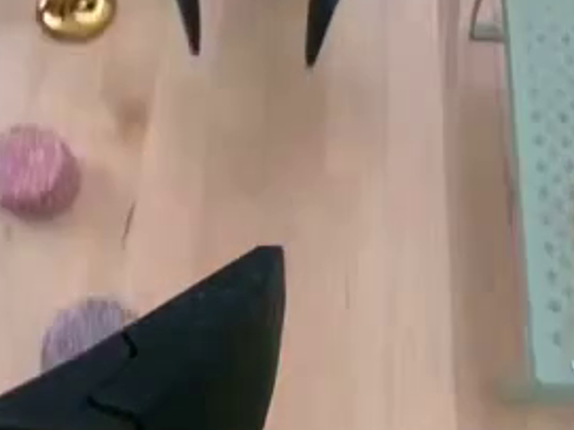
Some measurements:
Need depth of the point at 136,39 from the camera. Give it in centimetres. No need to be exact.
I'd say 60 centimetres.
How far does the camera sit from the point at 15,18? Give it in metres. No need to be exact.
That's 0.62 metres.
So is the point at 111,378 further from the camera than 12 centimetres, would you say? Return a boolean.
false
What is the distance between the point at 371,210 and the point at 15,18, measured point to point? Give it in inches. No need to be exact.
Approximately 14 inches.
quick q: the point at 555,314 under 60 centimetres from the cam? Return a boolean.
true
